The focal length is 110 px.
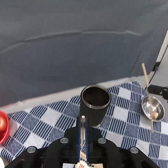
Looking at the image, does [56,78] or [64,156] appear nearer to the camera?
[64,156]

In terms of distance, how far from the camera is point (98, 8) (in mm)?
315

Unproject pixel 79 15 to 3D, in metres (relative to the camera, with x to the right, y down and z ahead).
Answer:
(-0.015, -0.247, 0.319)

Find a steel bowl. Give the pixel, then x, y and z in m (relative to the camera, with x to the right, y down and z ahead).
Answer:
(152, 110), at (0.403, 0.142, 0.500)

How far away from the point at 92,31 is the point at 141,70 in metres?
0.474

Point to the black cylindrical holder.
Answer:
(95, 108)

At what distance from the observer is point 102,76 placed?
58.2 cm

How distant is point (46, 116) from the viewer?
450mm

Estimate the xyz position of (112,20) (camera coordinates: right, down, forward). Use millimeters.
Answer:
(119, -265, 363)

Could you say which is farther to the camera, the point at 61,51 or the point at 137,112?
the point at 137,112

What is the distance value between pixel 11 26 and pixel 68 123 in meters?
0.451

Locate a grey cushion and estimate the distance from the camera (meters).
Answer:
(65, 43), 0.374 meters

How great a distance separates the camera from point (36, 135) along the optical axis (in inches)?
14.94

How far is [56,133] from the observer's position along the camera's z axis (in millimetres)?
396

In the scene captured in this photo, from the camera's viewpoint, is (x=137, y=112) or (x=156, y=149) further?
(x=137, y=112)

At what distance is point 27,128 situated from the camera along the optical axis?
0.396 meters

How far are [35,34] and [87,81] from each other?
355 millimetres

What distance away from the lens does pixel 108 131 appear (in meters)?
0.418

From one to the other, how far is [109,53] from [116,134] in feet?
1.228

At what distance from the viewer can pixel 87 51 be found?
0.435m

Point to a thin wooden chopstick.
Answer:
[82,133]
